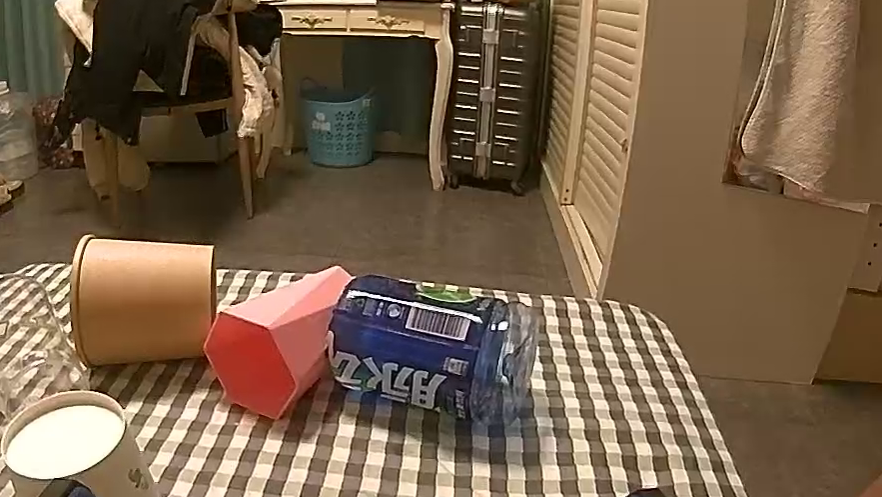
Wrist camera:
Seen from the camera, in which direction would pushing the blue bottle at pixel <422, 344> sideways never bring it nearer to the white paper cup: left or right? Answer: right
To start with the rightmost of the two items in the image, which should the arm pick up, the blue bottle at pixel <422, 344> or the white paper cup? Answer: the blue bottle
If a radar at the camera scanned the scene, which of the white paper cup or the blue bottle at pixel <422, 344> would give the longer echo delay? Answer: the blue bottle
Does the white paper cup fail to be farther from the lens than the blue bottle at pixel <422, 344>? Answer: yes
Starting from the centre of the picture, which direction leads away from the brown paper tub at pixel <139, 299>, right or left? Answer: right
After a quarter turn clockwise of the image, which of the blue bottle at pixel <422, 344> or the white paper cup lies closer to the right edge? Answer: the blue bottle
